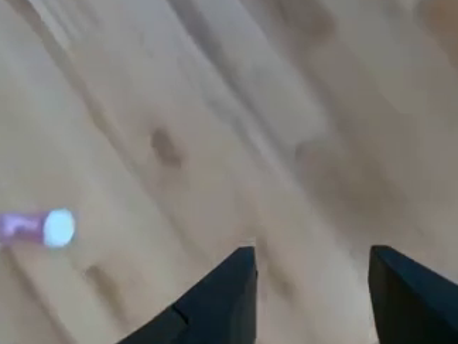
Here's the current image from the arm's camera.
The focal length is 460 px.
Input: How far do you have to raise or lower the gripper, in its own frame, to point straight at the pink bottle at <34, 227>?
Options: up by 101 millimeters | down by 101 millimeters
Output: down by 101 millimeters
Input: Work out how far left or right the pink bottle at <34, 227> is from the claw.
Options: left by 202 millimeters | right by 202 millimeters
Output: left by 202 millimeters
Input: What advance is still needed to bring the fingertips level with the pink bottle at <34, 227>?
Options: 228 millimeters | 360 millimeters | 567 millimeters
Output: 228 millimeters
